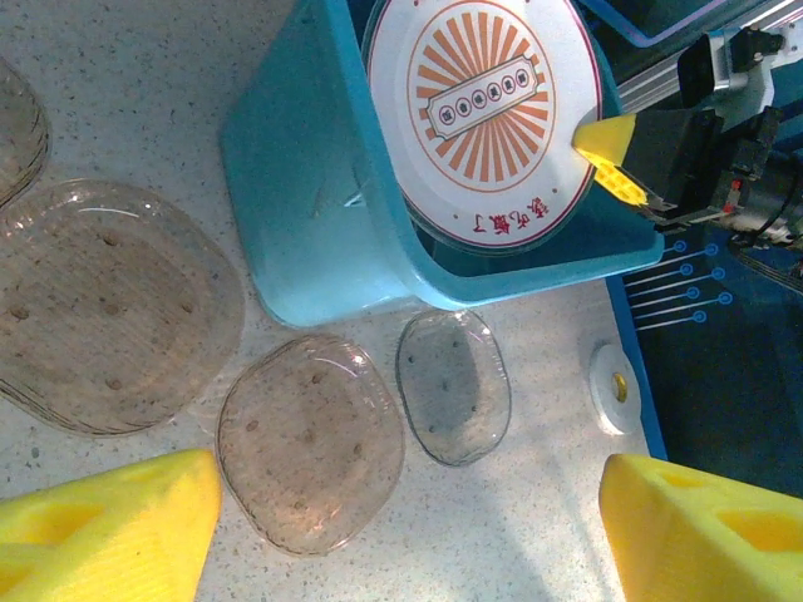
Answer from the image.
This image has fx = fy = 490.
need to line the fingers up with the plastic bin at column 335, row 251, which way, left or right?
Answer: Left
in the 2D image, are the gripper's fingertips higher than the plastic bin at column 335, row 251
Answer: No
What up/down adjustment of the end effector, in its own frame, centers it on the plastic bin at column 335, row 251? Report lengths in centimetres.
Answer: 2.7 centimetres down
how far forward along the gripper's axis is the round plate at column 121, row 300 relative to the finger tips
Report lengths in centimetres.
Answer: About 20.0 centimetres
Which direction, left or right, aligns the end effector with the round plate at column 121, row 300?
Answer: Left
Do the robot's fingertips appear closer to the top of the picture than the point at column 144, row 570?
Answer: Yes
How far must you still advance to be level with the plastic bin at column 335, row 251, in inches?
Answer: About 7.4 inches
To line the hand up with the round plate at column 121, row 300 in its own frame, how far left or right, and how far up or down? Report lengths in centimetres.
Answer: 18.0 centimetres to the left; 6.5 centimetres down
